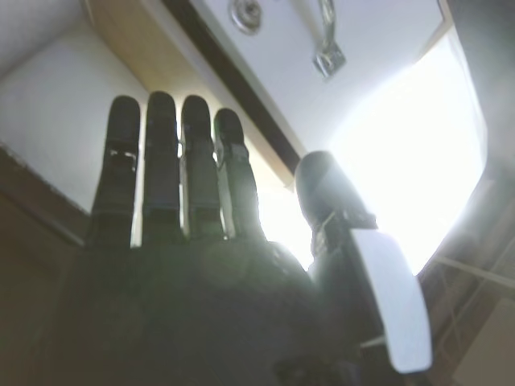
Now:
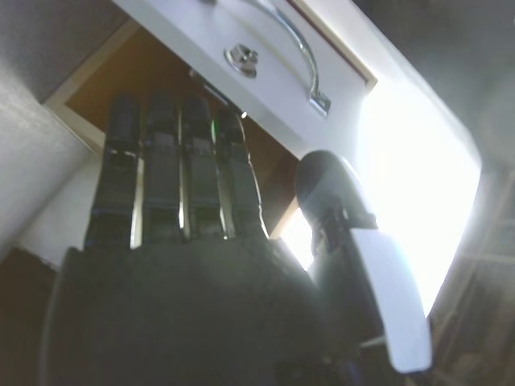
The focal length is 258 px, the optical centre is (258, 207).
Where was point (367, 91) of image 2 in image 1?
[441, 33]
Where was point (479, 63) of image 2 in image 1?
out of view
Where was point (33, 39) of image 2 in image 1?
out of view
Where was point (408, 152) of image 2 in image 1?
[428, 131]
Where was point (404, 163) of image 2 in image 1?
[422, 142]
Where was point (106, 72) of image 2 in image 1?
out of view
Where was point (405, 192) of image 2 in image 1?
[414, 172]
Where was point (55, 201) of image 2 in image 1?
[23, 72]
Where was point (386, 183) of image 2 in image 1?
[400, 158]
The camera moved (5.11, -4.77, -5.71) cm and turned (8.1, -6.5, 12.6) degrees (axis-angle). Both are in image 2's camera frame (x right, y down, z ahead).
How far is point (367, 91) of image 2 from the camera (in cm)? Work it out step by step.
Match in image 1: (441, 33)
Lens distortion: too large to triangulate
Depth by eye ≈ 33.9 cm
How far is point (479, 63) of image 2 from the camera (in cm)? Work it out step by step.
Match in image 1: out of view, so can't triangulate
Depth by eye ≈ 61.2 cm
